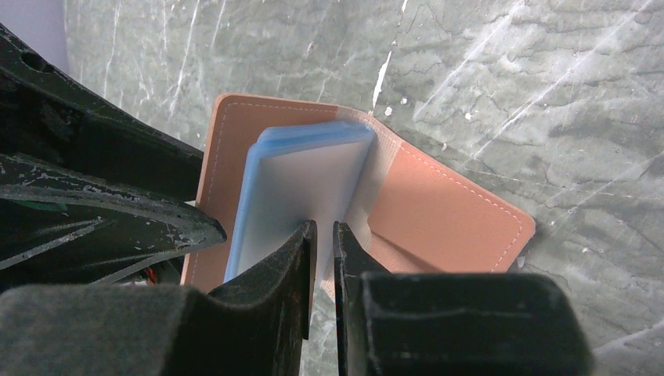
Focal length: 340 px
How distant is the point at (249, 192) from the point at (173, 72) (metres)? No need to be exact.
0.21
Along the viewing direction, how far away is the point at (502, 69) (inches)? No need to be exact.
5
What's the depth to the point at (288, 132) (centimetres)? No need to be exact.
13
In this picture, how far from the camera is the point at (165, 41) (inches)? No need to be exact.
11
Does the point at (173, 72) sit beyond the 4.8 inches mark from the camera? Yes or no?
yes
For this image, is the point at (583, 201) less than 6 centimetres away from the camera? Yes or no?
no
